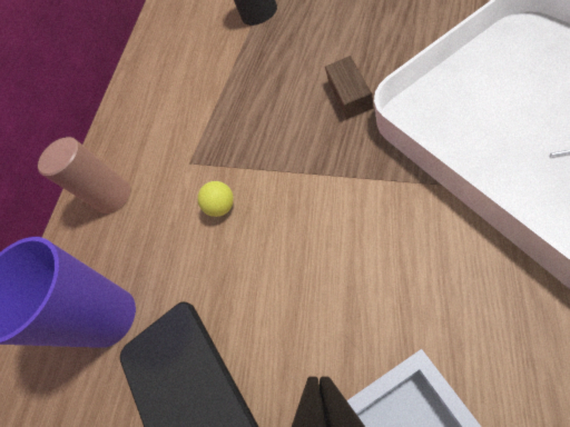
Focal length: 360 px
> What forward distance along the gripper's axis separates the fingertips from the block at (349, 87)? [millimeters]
Around 186 millimeters to go.
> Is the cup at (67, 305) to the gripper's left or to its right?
Hmm, left.
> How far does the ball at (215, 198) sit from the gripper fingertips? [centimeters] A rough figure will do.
19 centimeters.
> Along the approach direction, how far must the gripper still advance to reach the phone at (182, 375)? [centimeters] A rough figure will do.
11 centimeters.
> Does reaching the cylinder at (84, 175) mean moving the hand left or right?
It's left for the cylinder at (84, 175).
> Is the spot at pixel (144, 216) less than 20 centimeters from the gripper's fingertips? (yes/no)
no
